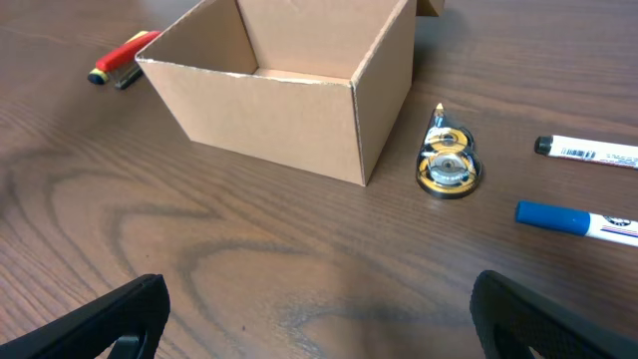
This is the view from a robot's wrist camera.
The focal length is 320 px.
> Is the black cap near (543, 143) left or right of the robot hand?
Right
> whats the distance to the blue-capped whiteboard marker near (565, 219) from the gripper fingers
About 19.1 cm
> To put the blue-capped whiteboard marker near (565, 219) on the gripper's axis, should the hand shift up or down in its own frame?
Down
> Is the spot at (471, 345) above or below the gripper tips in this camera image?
Below
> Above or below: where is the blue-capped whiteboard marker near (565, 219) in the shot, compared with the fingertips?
Above
